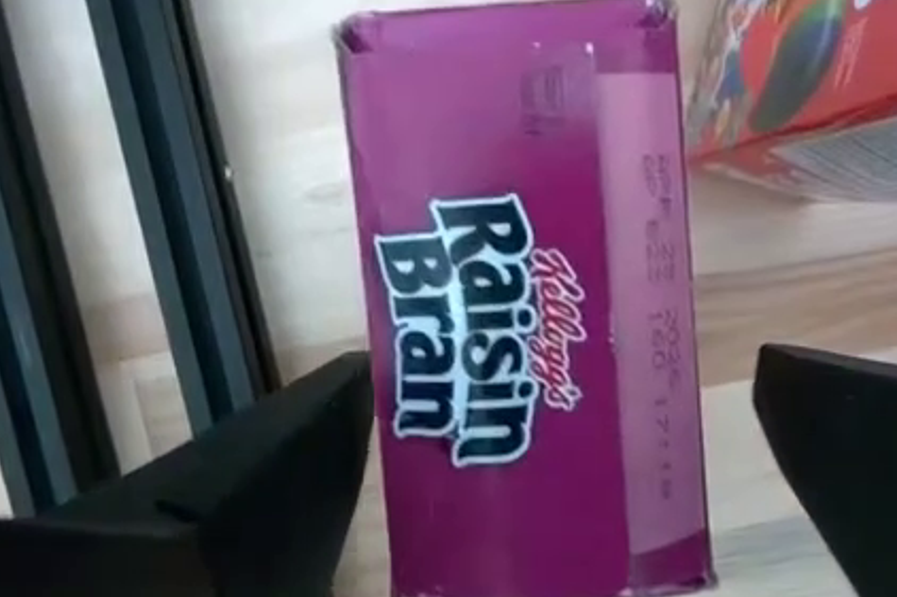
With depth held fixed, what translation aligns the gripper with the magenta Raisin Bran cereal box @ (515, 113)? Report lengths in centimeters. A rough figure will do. Move 1 centimetre left and 4 centimetres up to align with the magenta Raisin Bran cereal box.
